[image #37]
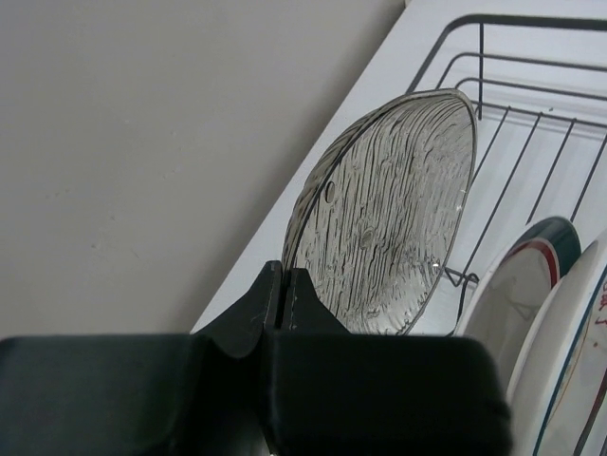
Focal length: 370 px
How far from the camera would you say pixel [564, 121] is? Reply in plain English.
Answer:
I'd say 0.381 m.
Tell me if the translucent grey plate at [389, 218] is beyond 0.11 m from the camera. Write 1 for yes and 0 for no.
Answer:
1
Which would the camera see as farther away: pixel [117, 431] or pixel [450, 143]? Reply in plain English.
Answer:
The more distant is pixel [450, 143].
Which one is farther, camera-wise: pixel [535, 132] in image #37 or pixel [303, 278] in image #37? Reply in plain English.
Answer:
Pixel [535, 132] in image #37 is the more distant one.
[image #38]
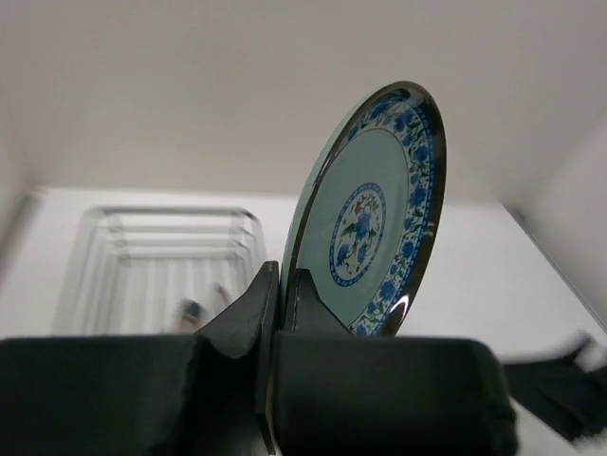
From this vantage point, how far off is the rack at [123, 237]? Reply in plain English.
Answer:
Depth: 0.658 m.
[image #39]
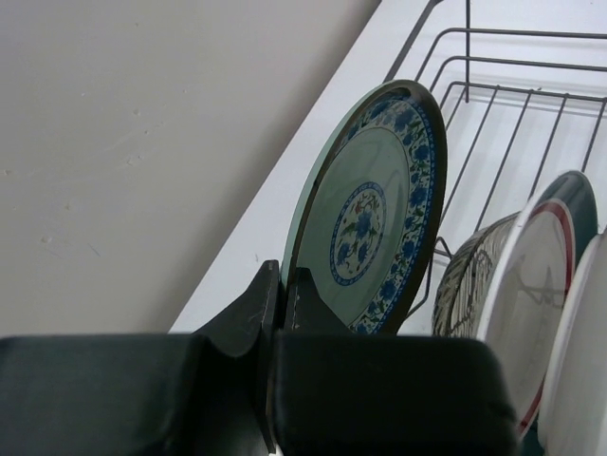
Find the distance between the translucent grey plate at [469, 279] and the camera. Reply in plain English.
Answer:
I'd say 0.176 m.
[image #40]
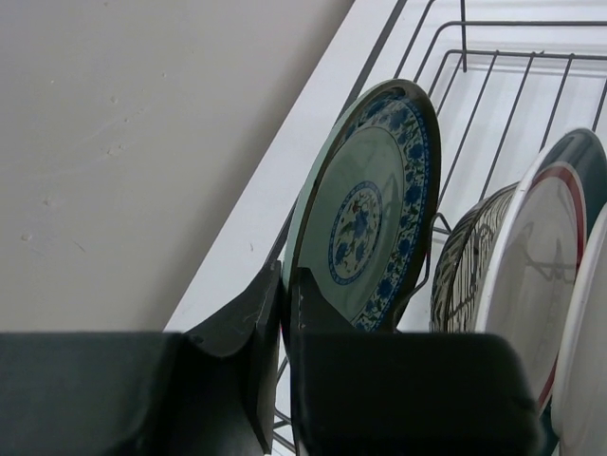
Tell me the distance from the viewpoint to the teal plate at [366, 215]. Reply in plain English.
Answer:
Maybe 0.196 m.
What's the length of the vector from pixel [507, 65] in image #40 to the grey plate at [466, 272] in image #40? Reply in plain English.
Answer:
About 0.303 m apart.
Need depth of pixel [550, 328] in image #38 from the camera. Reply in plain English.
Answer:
Somewhere near 0.723 m.
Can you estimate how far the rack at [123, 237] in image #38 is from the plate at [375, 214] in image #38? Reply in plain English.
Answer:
About 0.585 m.
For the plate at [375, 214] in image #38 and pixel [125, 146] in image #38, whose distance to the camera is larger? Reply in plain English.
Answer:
Pixel [125, 146] in image #38 sits farther back.
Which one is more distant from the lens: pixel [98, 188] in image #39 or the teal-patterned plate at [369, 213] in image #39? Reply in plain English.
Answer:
Probably pixel [98, 188] in image #39.
